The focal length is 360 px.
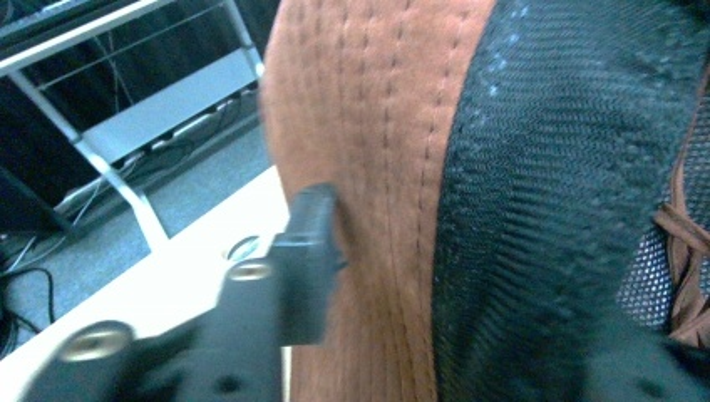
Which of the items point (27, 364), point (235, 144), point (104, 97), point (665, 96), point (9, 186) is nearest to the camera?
point (665, 96)

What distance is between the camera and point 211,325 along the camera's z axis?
6.0 cm

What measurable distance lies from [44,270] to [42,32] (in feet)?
3.67

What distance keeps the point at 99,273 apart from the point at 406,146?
1660mm

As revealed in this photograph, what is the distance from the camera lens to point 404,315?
9.7cm

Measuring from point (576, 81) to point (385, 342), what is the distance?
82mm

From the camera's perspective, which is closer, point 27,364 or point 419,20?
point 419,20

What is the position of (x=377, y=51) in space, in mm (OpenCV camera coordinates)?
(5, -36, 86)

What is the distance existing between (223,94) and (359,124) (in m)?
1.72

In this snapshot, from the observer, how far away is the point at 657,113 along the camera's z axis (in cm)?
6.2

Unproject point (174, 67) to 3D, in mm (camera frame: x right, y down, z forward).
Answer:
(-844, -626, 1692)

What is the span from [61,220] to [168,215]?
39.7 centimetres

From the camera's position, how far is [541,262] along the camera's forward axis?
0.215 feet

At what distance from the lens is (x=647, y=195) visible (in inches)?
2.48

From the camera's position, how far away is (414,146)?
0.274 feet

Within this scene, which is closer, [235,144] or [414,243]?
[414,243]

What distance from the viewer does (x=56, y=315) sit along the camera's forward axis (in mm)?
1283

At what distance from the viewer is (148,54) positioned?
1594 millimetres

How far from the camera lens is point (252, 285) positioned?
0.228 ft

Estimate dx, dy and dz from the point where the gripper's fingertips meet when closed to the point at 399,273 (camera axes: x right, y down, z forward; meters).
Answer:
(0.002, 0.011, -0.019)

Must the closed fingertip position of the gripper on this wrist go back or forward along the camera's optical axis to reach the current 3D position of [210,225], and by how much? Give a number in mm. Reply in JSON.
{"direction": "forward", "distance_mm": 327}

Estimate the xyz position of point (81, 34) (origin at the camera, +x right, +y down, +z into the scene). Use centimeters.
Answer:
(-63.7, -38.9, 83.9)

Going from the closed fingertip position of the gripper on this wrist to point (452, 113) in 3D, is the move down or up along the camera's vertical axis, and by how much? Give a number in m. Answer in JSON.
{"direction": "up", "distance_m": 0.026}

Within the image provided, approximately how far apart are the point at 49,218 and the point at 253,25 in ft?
3.79

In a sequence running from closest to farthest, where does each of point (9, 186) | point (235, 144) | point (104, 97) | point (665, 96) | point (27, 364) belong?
point (665, 96)
point (27, 364)
point (9, 186)
point (104, 97)
point (235, 144)

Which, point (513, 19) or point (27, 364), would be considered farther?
point (27, 364)

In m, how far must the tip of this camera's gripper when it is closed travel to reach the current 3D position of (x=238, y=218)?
0.35
